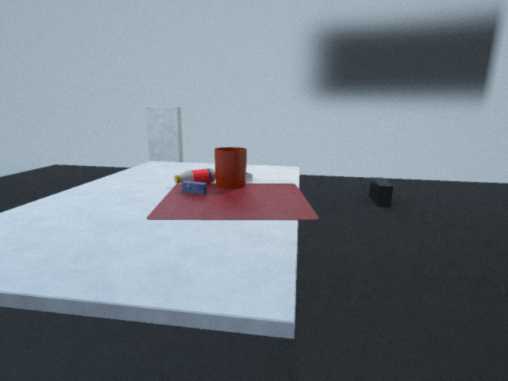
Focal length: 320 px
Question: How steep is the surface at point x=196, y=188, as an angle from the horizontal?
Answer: 89 degrees.

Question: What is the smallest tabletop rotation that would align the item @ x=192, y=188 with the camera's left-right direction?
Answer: 22 degrees.

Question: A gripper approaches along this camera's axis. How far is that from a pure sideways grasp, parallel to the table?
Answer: 14 degrees.

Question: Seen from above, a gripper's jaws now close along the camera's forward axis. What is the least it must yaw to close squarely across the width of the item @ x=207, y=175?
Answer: 33 degrees.

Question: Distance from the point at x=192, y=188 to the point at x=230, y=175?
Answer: 141 millimeters.

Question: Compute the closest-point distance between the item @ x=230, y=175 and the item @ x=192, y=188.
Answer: 78 millimeters.

